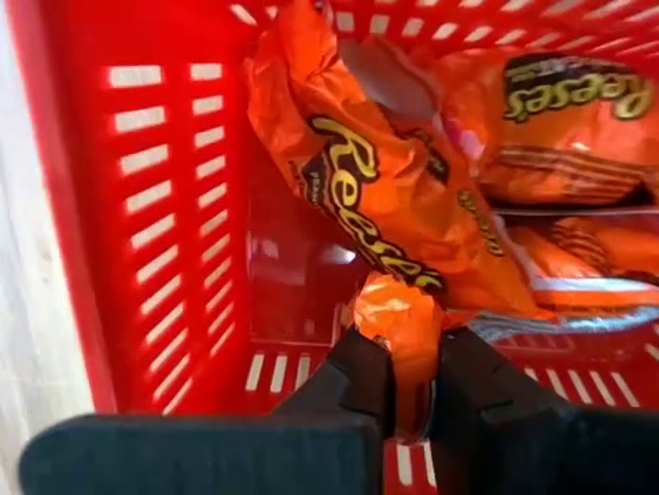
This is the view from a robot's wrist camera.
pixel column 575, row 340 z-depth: 13.0 centimeters
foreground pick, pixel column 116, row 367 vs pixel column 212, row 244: Pixel column 116, row 367
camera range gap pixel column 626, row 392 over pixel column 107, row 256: 4.5 centimeters
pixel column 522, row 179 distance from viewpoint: 9.9 centimeters
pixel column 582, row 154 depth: 9.6 centimeters
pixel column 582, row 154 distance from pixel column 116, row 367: 10.7 centimeters
